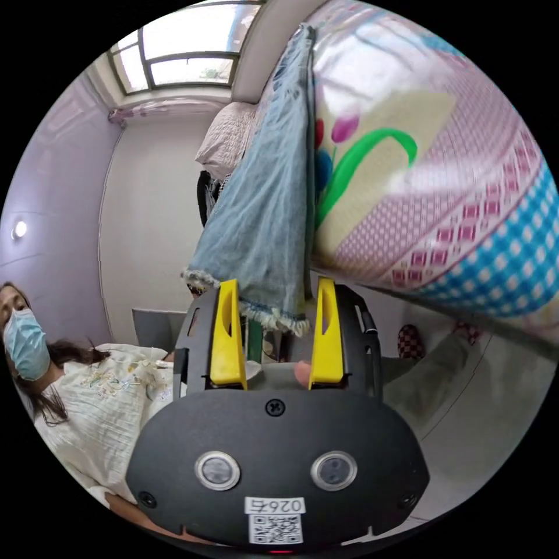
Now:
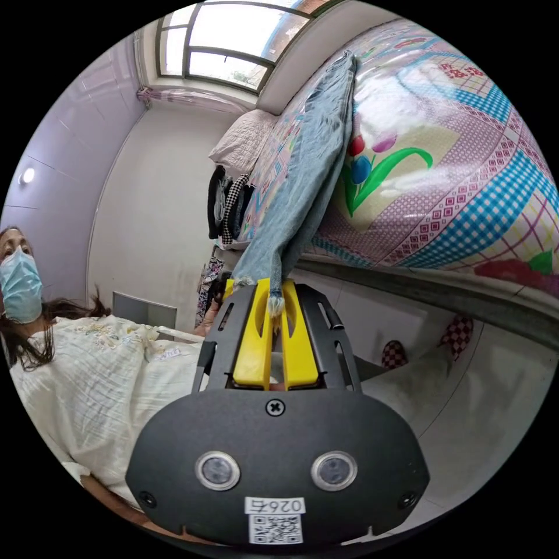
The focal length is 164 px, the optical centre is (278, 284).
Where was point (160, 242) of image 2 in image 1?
[167, 253]
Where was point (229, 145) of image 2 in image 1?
[212, 145]
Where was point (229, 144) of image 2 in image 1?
[212, 143]
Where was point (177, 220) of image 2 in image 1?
[179, 229]
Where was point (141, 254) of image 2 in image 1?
[152, 268]
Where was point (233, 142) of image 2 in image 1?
[216, 141]
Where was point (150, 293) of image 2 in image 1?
[167, 303]
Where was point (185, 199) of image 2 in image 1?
[182, 207]
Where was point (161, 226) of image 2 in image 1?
[165, 238]
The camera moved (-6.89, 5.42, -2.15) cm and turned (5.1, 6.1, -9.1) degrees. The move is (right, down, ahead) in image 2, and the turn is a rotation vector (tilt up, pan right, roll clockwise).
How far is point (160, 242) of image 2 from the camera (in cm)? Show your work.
Match in image 1: (167, 253)
Lens distortion: too large to triangulate
Depth ~ 177.4 cm
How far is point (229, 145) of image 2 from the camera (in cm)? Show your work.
Match in image 1: (212, 145)
Lens distortion: too large to triangulate
Depth ~ 137.8 cm
